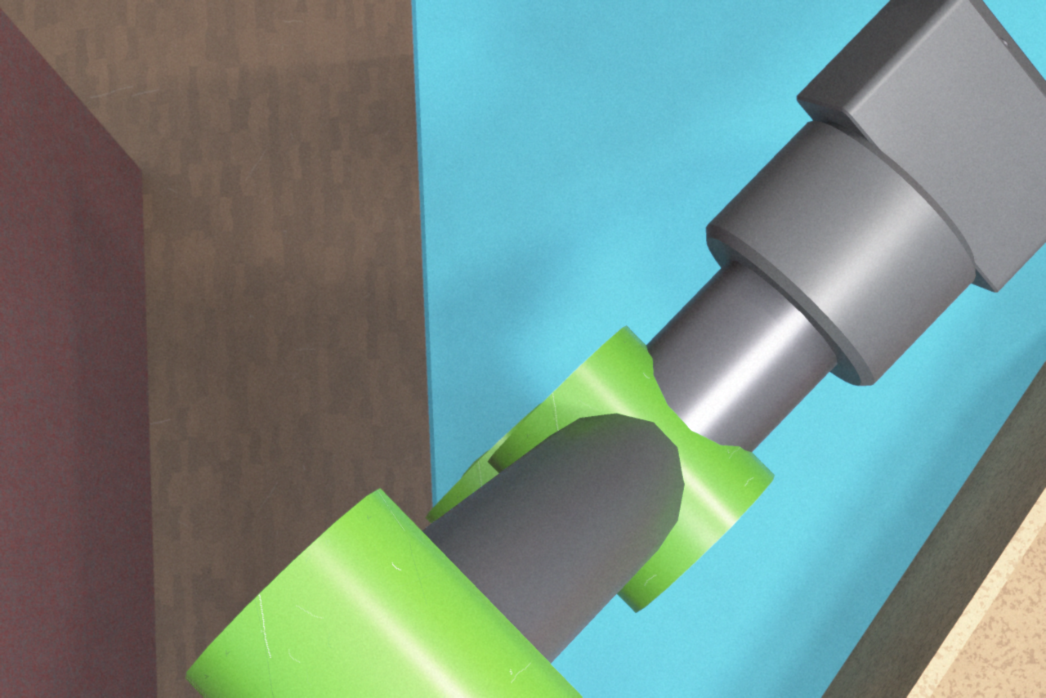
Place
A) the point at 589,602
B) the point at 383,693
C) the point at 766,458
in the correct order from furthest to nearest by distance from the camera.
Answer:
the point at 766,458 → the point at 589,602 → the point at 383,693

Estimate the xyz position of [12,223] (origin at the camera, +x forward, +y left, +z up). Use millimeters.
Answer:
(1285, 295, 73)

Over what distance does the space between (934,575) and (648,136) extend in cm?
23.8

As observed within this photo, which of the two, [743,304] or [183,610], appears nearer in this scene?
[743,304]

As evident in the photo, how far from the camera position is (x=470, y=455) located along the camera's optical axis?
3.253ft

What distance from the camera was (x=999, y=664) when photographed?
0.983 m

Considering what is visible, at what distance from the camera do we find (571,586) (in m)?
0.571

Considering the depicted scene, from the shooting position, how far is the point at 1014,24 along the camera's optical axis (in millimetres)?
1015

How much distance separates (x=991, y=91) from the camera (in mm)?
697

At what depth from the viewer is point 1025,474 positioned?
87.6 cm

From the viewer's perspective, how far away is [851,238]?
0.678 meters

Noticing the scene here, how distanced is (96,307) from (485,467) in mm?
801

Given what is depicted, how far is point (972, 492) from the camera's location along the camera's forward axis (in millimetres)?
958

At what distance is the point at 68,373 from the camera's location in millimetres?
1437

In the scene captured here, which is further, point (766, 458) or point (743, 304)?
point (766, 458)

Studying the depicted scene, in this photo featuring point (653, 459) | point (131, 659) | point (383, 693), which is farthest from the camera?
point (131, 659)

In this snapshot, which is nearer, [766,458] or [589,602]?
[589,602]

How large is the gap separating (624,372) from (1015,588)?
0.367 metres

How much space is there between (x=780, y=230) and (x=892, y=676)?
252 millimetres

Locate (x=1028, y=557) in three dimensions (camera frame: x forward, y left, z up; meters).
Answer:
(0.988, -0.225, -0.092)

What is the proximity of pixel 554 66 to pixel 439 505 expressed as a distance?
27.2 centimetres

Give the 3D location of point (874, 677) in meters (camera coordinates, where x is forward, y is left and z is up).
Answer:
(0.896, -0.142, -0.133)

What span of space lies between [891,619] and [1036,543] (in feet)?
0.290
